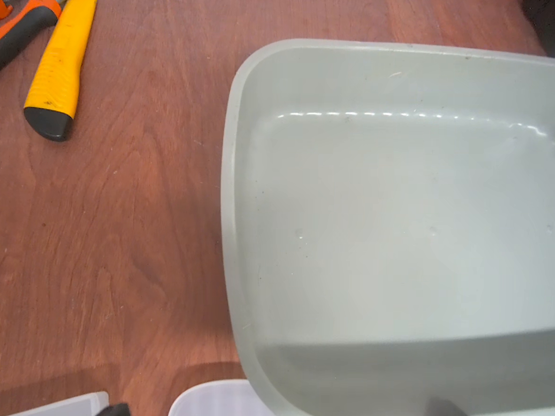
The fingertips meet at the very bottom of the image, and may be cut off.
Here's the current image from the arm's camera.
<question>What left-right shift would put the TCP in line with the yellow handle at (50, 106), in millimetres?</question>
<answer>183 millimetres left</answer>
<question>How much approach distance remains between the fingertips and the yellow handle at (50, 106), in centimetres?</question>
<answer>approximately 20 centimetres</answer>
